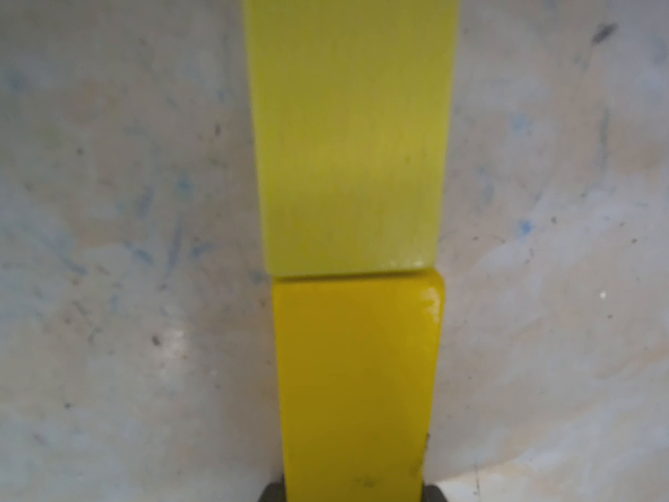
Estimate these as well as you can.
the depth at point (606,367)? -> Measured from the camera, point (606,367) is 8.8 cm away.
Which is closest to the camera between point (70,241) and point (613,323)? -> Looking at point (70,241) and point (613,323), what sits nearer the lens is point (70,241).
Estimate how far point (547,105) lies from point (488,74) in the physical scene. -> The distance separating point (488,74) and point (547,105) is roughly 1.3 cm.
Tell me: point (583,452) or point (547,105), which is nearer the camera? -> In the comparison between point (583,452) and point (547,105), the closer to the camera is point (547,105).
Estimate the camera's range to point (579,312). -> The estimated depth of point (579,312) from the camera is 8.2 cm.
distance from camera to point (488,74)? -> Relative to the camera, point (488,74) sits at a depth of 6.4 cm.
